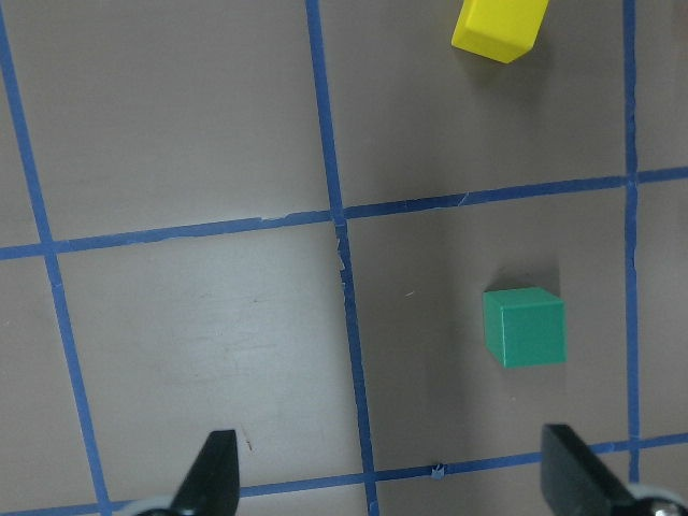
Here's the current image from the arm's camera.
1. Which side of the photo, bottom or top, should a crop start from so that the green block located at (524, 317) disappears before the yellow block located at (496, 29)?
bottom
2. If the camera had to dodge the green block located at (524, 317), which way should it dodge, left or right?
left
